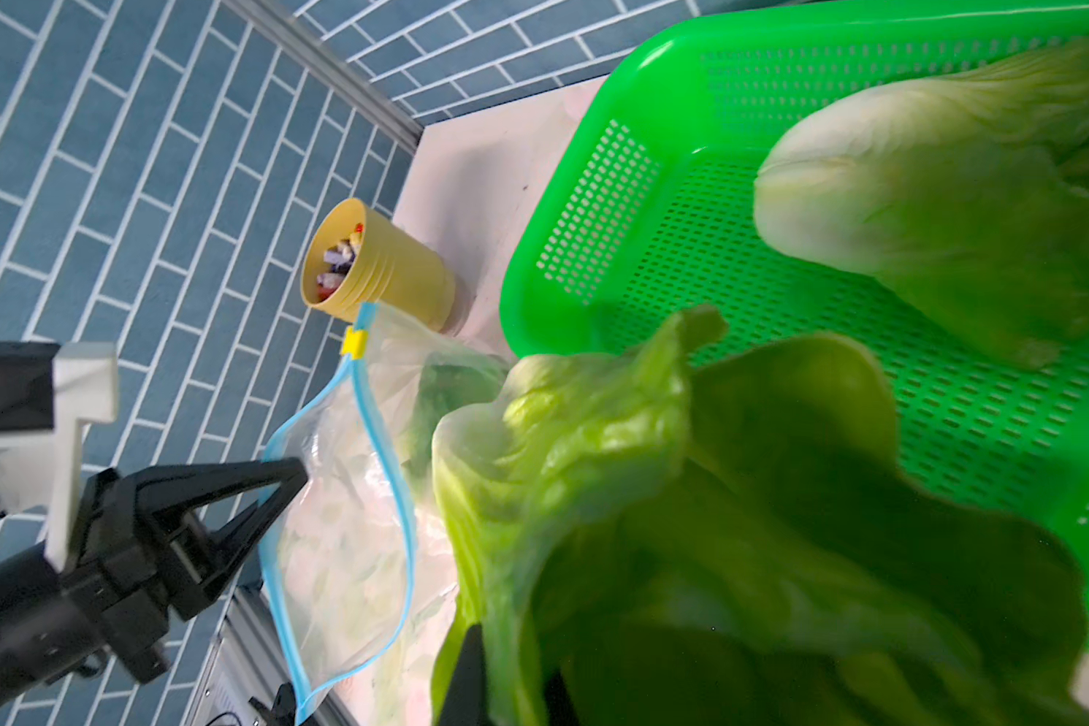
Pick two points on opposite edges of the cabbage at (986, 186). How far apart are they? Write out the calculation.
Real size: about 14.2 cm
Opposite edges: (960, 74), (1030, 367)
Apparent size = sqrt((1030 - 960)^2 + (367 - 74)^2) = 301 px
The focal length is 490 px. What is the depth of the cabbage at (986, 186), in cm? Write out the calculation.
Distance from the camera = focal length * real size / apparent size = 490 * 14.2 / 301 = 23.1 cm
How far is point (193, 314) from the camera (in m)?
0.66
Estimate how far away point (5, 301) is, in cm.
53.6
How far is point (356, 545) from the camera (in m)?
0.28
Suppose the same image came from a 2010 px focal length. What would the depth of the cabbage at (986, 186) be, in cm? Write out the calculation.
Distance from the camera = focal length * real size / apparent size = 2010 * 14.2 / 301 = 94.8 cm
